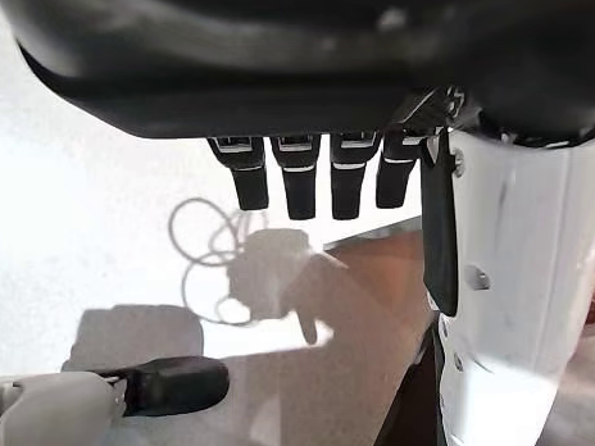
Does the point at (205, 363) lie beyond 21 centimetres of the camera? yes
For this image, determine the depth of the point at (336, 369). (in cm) 49.7 centimetres
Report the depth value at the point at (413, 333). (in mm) 524 millimetres
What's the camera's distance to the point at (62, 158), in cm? 51.7 centimetres
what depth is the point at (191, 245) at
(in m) 0.513 metres
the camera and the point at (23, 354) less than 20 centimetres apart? no
